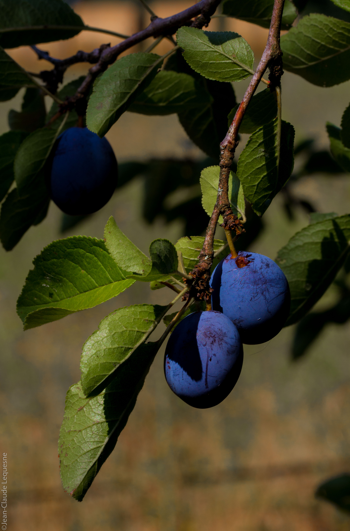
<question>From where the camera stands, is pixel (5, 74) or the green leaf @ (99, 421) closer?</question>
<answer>the green leaf @ (99, 421)</answer>
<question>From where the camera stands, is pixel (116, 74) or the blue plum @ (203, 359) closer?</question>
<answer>the blue plum @ (203, 359)</answer>
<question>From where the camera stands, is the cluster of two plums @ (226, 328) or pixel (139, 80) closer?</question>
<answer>the cluster of two plums @ (226, 328)</answer>
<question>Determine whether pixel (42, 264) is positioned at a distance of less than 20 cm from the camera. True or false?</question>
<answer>false</answer>
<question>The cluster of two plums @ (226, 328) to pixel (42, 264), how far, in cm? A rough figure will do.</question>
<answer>9 cm</answer>
